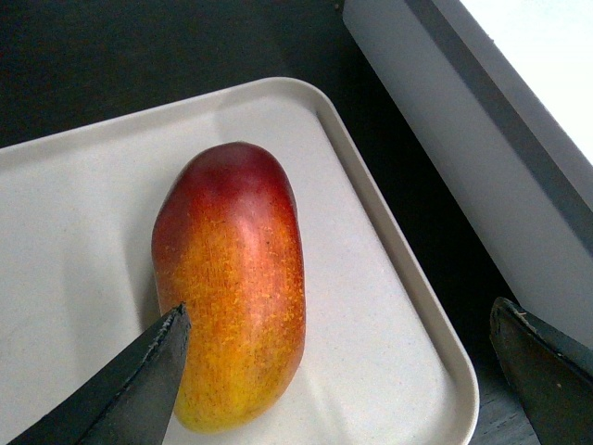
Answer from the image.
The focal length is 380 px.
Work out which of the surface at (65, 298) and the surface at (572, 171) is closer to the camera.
The surface at (572, 171), it seems.
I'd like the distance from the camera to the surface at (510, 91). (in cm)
The surface at (510, 91) sits about 13.0 cm away.
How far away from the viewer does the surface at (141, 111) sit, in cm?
Depth: 21.3 cm.
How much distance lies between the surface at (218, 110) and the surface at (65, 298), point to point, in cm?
My estimate is 13.0 cm.
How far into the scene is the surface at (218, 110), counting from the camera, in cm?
22.4 cm or so.
